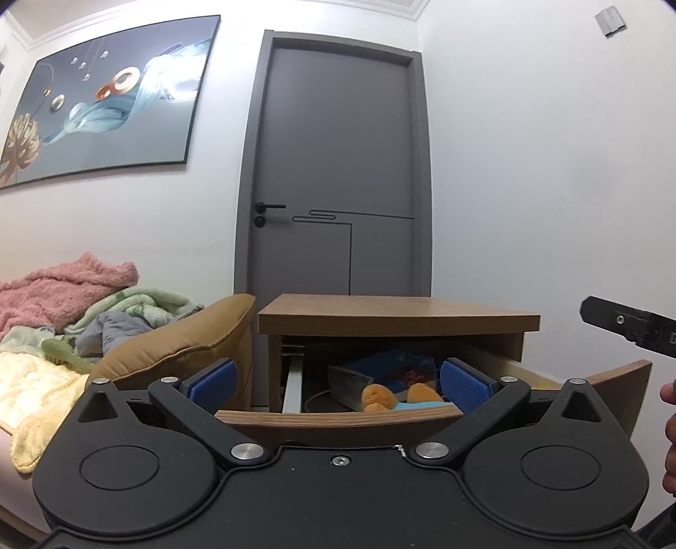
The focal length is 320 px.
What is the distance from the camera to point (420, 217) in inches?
59.11

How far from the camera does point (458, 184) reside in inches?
48.91

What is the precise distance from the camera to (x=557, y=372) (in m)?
0.694

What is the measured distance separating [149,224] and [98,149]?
1.770 ft

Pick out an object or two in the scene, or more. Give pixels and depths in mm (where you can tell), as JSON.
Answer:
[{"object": "grey metal-looking box", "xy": [344, 381], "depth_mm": 428}, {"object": "wooden nightstand", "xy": [397, 320], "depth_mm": 370}, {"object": "white cable", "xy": [323, 392]}, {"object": "blue box", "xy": [397, 367], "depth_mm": 441}, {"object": "tan headrest cushion", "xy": [186, 338], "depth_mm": 285}, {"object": "orange plush toy", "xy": [380, 396], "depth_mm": 299}]

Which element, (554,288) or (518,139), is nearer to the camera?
(554,288)

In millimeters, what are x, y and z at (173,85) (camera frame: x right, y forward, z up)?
(-857, 1185, 989)

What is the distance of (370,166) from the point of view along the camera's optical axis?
1492 mm

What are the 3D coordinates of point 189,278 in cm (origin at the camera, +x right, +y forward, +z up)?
(-67.8, 127.7, 1.6)

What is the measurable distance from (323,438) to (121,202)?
153.3 cm

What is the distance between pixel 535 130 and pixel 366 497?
104.9 centimetres

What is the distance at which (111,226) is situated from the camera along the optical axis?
3.865ft

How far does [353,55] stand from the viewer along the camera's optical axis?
145.7cm

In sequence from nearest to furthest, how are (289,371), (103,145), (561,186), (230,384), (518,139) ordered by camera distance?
1. (230,384)
2. (289,371)
3. (561,186)
4. (518,139)
5. (103,145)

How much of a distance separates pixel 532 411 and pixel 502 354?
1.352ft

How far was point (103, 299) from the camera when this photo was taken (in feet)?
2.414

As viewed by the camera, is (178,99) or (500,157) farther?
(178,99)

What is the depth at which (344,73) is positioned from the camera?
145.1 centimetres
